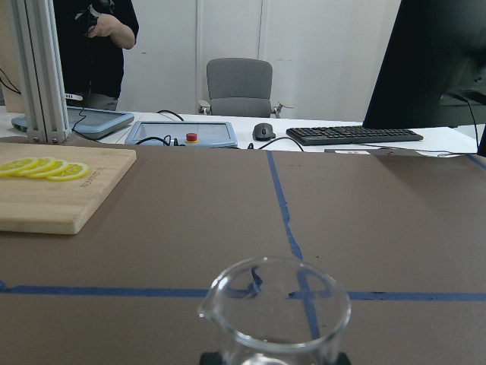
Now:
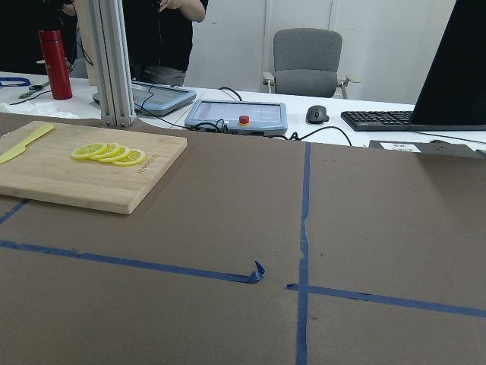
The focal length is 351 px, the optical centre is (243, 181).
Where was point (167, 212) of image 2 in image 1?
[124, 228]
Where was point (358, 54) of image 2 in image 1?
[287, 82]
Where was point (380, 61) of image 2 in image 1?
[308, 89]
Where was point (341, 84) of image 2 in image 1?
[274, 111]
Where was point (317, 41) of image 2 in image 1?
[249, 70]
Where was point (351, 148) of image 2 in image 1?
[313, 154]
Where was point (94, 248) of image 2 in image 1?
[31, 278]
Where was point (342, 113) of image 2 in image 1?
[288, 130]
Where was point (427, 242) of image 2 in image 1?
[418, 234]
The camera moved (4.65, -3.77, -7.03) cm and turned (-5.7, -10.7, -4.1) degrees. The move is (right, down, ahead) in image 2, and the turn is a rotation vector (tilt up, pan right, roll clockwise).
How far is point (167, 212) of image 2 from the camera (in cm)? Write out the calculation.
In image 1: (124, 228)
Lens distortion: small
Without the rotation = (124, 228) rotated by (5.7, 10.7, 4.1) degrees = (192, 186)
Disparity in y = 186 − 212 = -26 px
Pixels from centre = 186 − 181 = 5 px
Depth = (focal length × move down − pixels from centre × move ahead) / disparity = (351 × (-3.77) − 5 × (-7.03)) / (-26) = (-1323.27 − (-35.15)) / (-26) = -1288.12 / (-26) = 49.5 cm
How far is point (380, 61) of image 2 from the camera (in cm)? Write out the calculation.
In image 1: (308, 89)
Lens distortion: small
Without the rotation = (308, 89) rotated by (5.7, 10.7, 4.1) degrees = (391, 52)
Disparity in x = 391 − 380 = 11 px
Pixels from centre = 391 − 243 = 148 px
Depth = (focal length × move right − pixels from centre × move ahead) / disparity = (351 × 4.65 − 148 × (-7.03)) / 11 = (1632.15 − (-1040.44)) / 11 = 2672.59 / 11 = 243.0 cm
